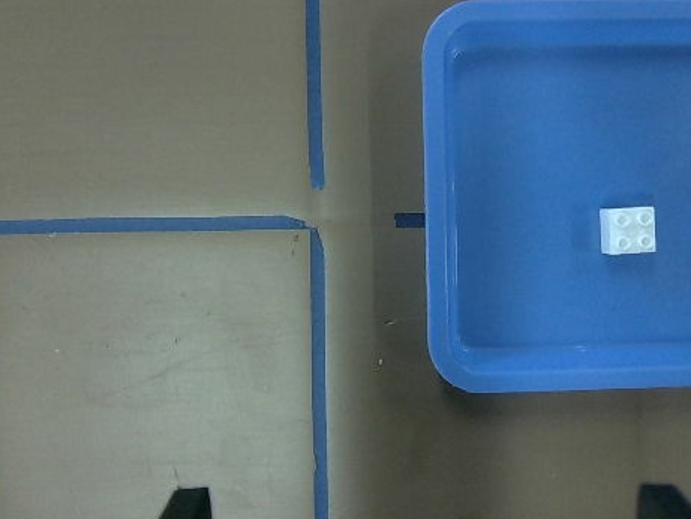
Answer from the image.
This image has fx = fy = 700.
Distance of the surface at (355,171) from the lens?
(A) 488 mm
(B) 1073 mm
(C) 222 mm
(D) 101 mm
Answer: A
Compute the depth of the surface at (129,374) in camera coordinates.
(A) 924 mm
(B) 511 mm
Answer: B
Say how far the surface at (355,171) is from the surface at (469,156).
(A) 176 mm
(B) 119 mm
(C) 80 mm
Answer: C
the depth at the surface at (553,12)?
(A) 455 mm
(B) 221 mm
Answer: A
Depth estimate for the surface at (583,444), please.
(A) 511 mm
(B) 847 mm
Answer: A
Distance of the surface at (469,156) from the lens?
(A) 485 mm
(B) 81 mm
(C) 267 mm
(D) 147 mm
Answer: A
